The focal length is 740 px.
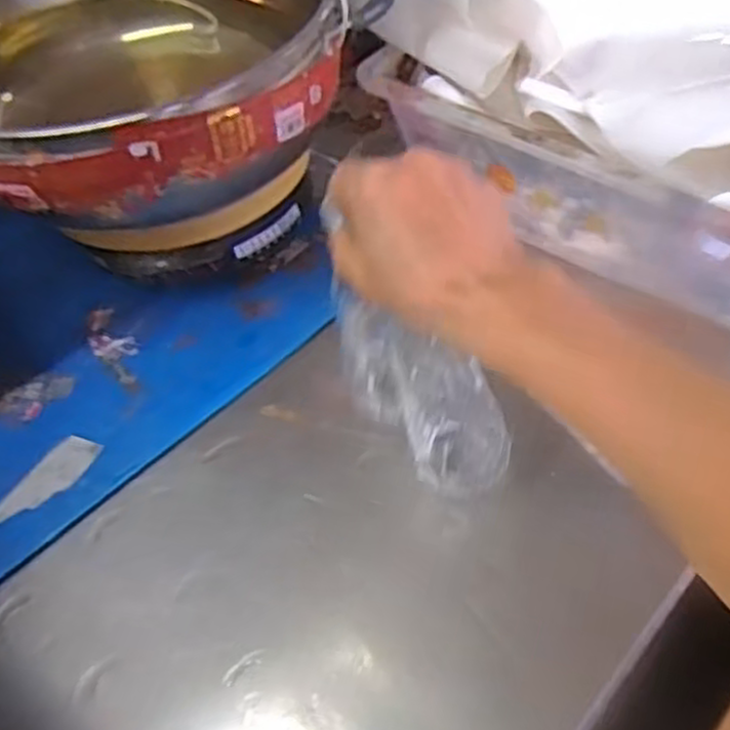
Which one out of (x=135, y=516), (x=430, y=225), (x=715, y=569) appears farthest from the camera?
(x=135, y=516)

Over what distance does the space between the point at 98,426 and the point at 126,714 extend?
231mm

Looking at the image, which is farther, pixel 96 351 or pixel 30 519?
pixel 96 351

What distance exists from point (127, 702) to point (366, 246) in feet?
1.044

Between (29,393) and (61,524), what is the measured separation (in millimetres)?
144

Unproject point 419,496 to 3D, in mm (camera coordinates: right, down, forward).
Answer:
(44, 95, 525)

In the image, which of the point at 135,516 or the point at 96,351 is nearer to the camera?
the point at 135,516

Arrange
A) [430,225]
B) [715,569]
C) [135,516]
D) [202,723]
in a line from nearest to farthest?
1. [715,569]
2. [430,225]
3. [202,723]
4. [135,516]

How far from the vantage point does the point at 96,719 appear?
475mm

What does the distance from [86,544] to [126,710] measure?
123mm

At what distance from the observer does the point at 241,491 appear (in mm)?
561

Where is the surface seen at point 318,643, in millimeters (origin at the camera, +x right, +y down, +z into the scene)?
(-24, 180, 483)

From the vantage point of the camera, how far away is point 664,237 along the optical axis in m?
0.538

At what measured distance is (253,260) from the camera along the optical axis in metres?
0.714

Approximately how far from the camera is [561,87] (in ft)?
1.987

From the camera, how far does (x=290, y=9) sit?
68.7 centimetres

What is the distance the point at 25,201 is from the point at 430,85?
31.2cm

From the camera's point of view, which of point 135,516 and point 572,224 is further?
point 572,224

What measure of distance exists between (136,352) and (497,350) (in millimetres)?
438

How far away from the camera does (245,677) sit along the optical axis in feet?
1.557

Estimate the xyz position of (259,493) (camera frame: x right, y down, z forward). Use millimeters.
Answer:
(-66, 95, 559)

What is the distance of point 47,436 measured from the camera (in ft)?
2.076

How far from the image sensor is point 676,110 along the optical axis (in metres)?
0.569
